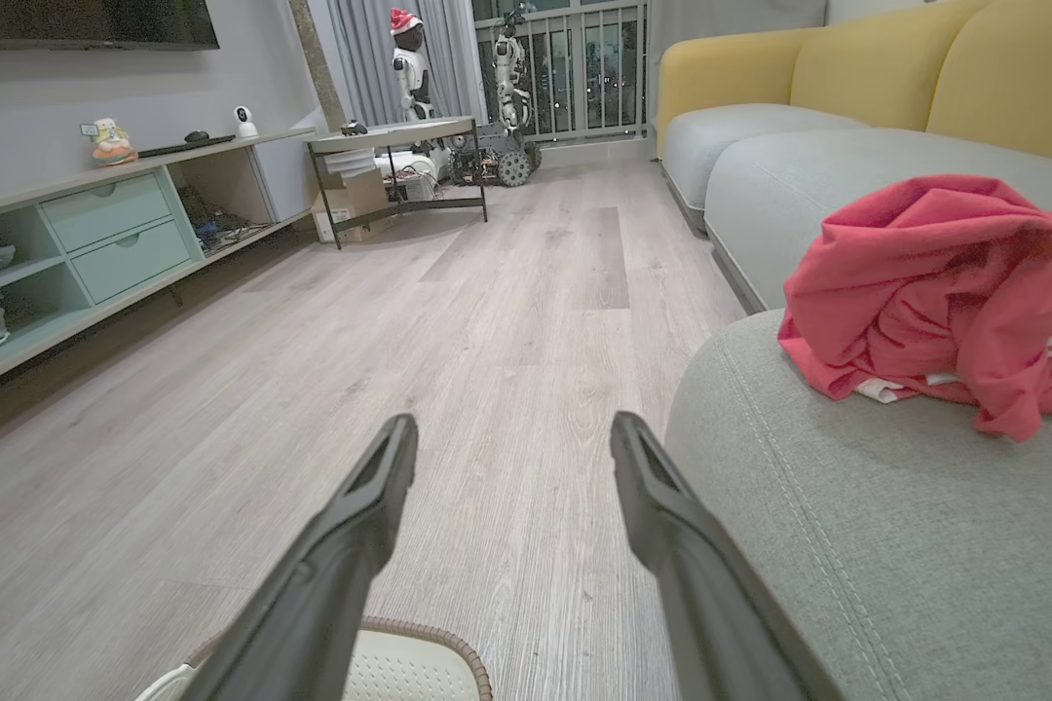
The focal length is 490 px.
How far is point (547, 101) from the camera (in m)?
3.887
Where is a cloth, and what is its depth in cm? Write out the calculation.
Position in the image: (966, 285)
Edge pixels: (940, 398), (991, 178)
Apparent size = √((991 − 940)² + (398 − 178)²) = 226 px
Real size ≈ 14.0 cm
Depth = focal length × real size ÷ apparent size = 490 × 14.0 ÷ 226 = 30.4 cm
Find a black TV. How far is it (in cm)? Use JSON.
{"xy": [18, 27], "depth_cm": 146.6}
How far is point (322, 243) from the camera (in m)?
2.461
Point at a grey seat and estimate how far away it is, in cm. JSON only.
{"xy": [932, 536], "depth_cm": 25.5}
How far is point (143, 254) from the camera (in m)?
1.529
